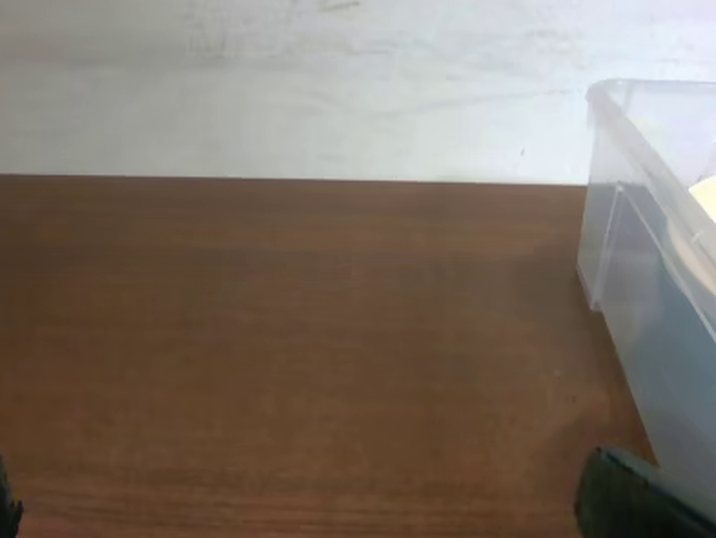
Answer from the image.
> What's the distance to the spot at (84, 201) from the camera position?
Approx. 56.9 centimeters.
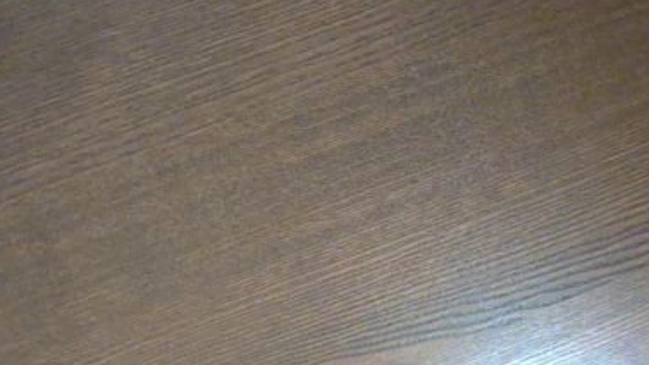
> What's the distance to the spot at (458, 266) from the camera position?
Approx. 32.1 centimeters.
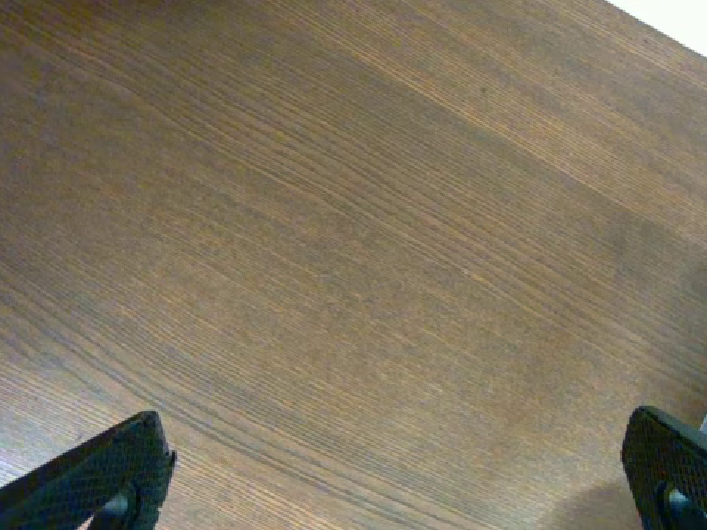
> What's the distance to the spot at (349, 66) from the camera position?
Approx. 34.4 centimeters.
